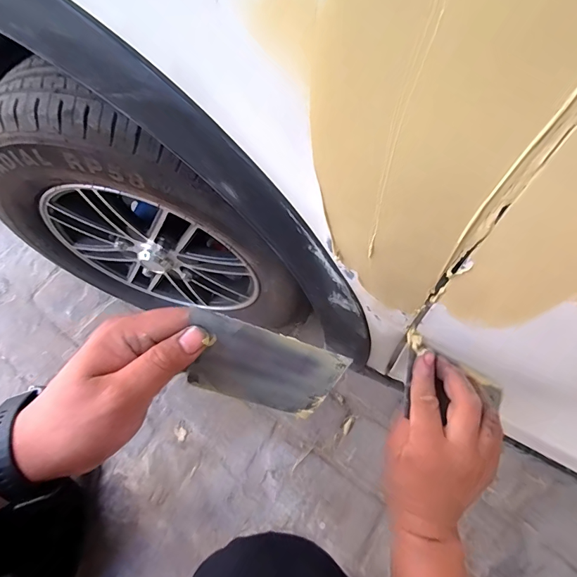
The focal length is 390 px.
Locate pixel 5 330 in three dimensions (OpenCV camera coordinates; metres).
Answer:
(-0.649, 0.096, 0.906)

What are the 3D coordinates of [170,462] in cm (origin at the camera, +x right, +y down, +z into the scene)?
(-23.2, 34.2, 77.5)

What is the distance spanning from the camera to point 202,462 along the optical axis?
2.544 feet

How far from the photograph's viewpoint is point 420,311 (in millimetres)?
343

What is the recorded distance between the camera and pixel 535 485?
0.766m

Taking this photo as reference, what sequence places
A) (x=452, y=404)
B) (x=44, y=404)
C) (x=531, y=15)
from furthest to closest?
(x=452, y=404) > (x=44, y=404) > (x=531, y=15)

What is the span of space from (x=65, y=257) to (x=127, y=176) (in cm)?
39.3

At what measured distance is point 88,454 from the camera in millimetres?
238

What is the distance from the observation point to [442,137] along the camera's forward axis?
0.645ft

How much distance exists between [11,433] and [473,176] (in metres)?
0.307

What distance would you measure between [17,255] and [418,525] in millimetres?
1049

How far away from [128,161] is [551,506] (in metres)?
0.927

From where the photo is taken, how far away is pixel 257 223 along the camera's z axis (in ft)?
1.077

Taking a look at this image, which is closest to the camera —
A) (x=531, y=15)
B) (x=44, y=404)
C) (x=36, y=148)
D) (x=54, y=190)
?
(x=531, y=15)

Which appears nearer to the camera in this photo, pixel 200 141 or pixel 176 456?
pixel 200 141

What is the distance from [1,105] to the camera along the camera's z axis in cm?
43.6

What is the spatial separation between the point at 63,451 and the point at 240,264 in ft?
1.302

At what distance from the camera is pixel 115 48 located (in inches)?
9.22

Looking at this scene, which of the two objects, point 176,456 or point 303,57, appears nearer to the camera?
point 303,57

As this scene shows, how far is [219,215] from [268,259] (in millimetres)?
96

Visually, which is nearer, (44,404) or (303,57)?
(303,57)

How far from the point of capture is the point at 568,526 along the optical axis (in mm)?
738

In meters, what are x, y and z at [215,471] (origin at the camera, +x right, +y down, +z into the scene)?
(-0.142, 0.356, 0.770)
